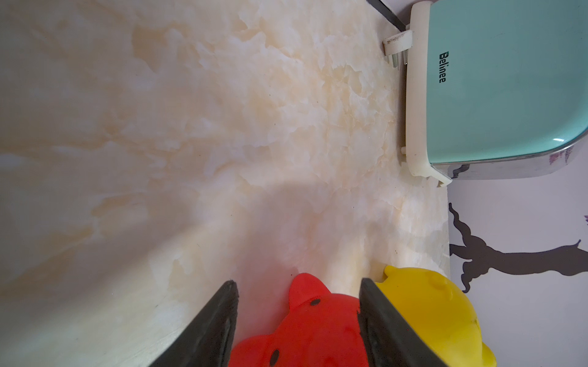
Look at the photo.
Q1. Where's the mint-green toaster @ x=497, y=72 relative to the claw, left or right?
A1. right

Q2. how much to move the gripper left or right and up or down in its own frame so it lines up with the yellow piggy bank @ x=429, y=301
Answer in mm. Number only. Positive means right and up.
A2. (139, -119)

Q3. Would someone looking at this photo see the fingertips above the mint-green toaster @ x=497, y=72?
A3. No

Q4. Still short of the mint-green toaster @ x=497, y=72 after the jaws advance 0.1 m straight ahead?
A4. Yes

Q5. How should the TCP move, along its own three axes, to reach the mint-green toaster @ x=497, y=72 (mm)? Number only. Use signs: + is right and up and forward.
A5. (256, 81, 227)

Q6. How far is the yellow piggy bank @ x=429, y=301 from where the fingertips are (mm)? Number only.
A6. 198

